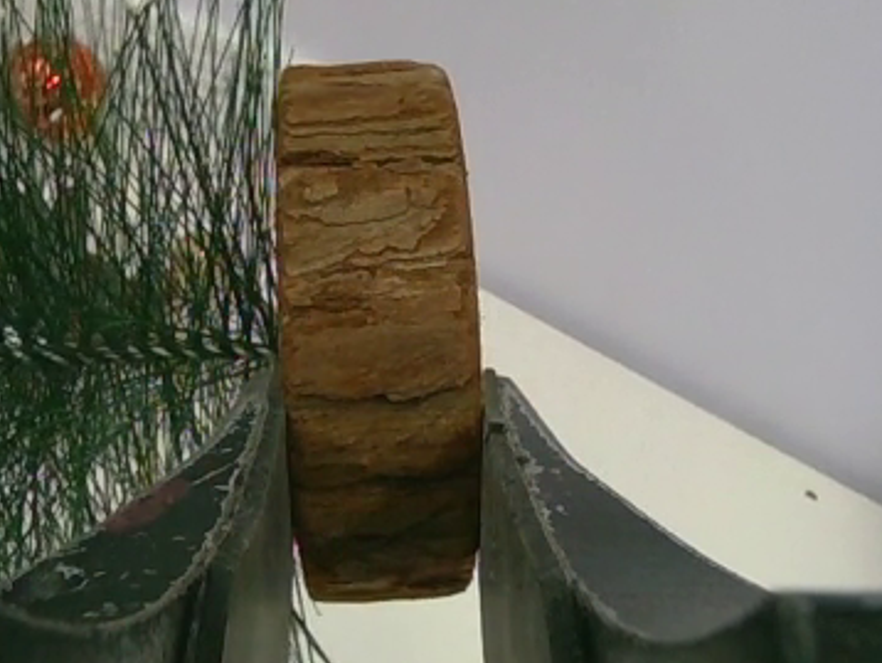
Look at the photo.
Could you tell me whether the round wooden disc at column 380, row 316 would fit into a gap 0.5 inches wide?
nope
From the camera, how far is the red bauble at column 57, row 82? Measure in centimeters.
15.8
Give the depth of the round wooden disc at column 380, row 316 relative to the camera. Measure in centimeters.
12.5
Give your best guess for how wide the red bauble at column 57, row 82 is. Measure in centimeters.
1.5
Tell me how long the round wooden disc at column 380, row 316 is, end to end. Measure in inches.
3.0
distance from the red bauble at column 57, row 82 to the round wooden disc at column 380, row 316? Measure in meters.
0.073
